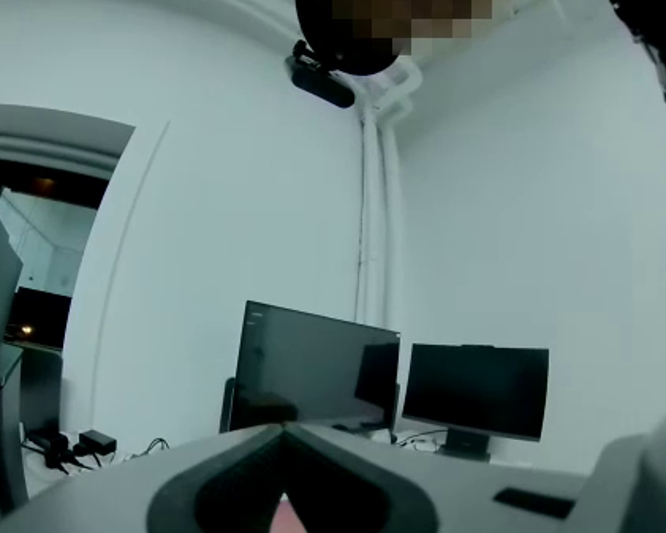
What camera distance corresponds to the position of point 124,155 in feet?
1.890

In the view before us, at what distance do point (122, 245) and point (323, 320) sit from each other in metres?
0.644

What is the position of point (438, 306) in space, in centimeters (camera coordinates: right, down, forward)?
(58.9, 20.2, 129.2)

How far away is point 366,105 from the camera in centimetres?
153.7

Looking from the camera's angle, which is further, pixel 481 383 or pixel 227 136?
pixel 227 136

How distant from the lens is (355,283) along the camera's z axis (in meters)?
1.148

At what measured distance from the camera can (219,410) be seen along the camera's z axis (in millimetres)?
601

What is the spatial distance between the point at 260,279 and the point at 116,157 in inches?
30.42

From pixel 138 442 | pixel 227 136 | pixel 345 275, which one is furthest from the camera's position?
pixel 345 275

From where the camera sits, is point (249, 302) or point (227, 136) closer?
point (249, 302)

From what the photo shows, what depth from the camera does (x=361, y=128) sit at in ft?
5.062

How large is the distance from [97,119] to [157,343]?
2.707 feet

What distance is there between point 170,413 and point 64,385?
0.319 m

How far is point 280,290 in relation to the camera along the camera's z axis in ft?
2.850

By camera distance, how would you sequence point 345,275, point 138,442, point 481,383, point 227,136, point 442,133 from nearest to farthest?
point 138,442
point 481,383
point 227,136
point 345,275
point 442,133

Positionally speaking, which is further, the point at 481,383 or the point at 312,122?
the point at 312,122

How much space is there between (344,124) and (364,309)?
44.39 inches

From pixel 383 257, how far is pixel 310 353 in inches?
32.45

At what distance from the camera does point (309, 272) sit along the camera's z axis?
38.55 inches

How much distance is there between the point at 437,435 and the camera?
3.087 feet

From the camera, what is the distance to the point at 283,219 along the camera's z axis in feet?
3.128

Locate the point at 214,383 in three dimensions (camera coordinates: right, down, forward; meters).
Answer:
(-0.364, 0.362, 0.619)

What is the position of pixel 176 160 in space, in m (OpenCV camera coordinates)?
(-0.522, -0.397, 0.705)
